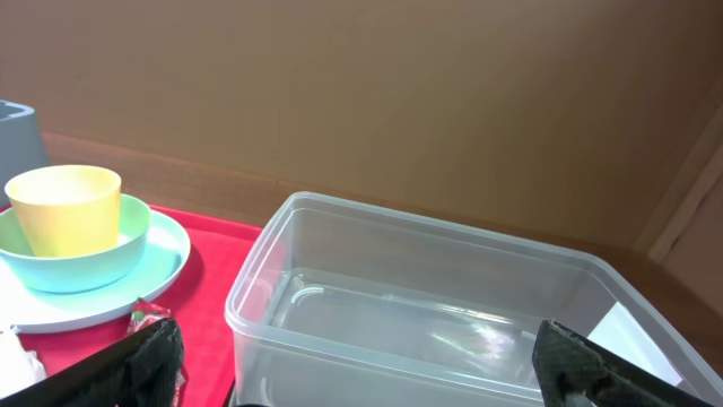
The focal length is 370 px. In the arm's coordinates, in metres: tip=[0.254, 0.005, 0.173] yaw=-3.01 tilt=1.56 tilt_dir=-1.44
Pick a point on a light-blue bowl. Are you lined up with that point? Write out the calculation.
Light-blue bowl: pixel (53, 275)
Where the gripper would land if lowered vertically: below the picture
Error right in the picture: about -0.222 m
Error up in the picture: about 0.169 m
Picture right, in the arm's axes = (cos(yaw), sin(yaw)) = (cos(-3.01), sin(-3.01)) = (-0.991, -0.131)
Picture up, in the arm's axes = (-sin(yaw), cos(yaw)) = (0.131, -0.991)
Move = error right * picture right + error up * picture up = -0.222 * (-0.991, -0.131) + 0.169 * (0.131, -0.991) = (0.242, -0.138) m
New position = tip + move = (0.254, 0.005) + (0.242, -0.138) = (0.496, -0.133) m
Distance to move = sqrt(0.242^2 + (-0.138)^2) = 0.279 m
Lined up (within 0.02 m)? 0.279 >= 0.02, so no
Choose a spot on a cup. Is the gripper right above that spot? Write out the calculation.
Cup: pixel (63, 197)
Where the gripper would land if lowered vertically: below the picture
Error right in the picture: about -0.225 m
Error up in the picture: about 0.195 m
Picture right, in the arm's axes = (cos(yaw), sin(yaw)) = (cos(-3.01), sin(-3.01)) = (-0.991, -0.131)
Picture up, in the arm's axes = (-sin(yaw), cos(yaw)) = (0.131, -0.991)
Move = error right * picture right + error up * picture up = -0.225 * (-0.991, -0.131) + 0.195 * (0.131, -0.991) = (0.249, -0.164) m
New position = tip + move = (0.254, 0.005) + (0.249, -0.164) = (0.503, -0.159) m
Distance to move = sqrt(0.249^2 + (-0.164)^2) = 0.298 m
Lined up (within 0.02 m)? 0.298 >= 0.02, so no
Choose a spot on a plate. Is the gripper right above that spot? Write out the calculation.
Plate: pixel (43, 312)
Where the gripper would land if lowered vertically: below the picture
Error right in the picture: about -0.219 m
Error up in the picture: about 0.150 m
Picture right, in the arm's axes = (cos(yaw), sin(yaw)) = (cos(-3.01), sin(-3.01)) = (-0.991, -0.131)
Picture up, in the arm's axes = (-sin(yaw), cos(yaw)) = (0.131, -0.991)
Move = error right * picture right + error up * picture up = -0.219 * (-0.991, -0.131) + 0.150 * (0.131, -0.991) = (0.237, -0.120) m
New position = tip + move = (0.254, 0.005) + (0.237, -0.120) = (0.491, -0.115) m
Distance to move = sqrt(0.237^2 + (-0.120)^2) = 0.266 m
Lined up (within 0.02 m)? 0.266 >= 0.02, so no
